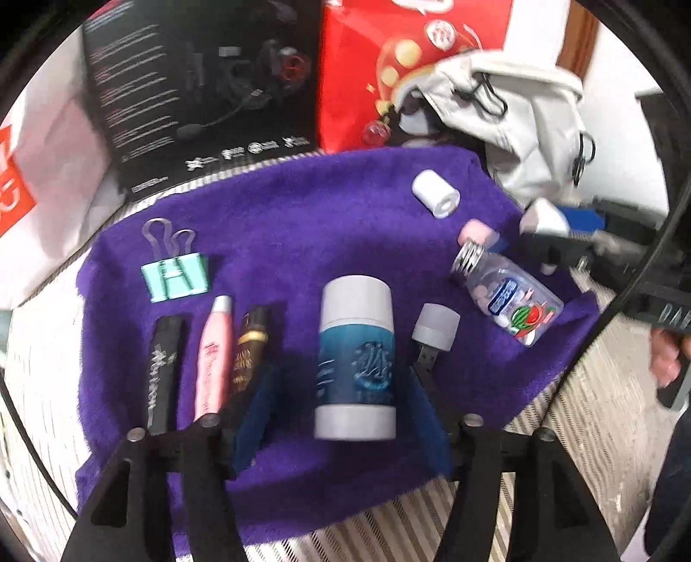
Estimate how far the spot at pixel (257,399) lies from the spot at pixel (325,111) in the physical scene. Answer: 25.4 centimetres
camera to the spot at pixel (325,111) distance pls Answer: 21.3 centimetres
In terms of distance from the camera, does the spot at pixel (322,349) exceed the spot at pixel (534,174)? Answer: no
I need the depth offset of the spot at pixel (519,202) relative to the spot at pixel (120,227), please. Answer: 10.7 centimetres
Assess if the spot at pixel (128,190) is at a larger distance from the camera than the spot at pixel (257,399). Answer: yes
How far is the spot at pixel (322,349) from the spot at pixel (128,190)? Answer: 25.4 centimetres
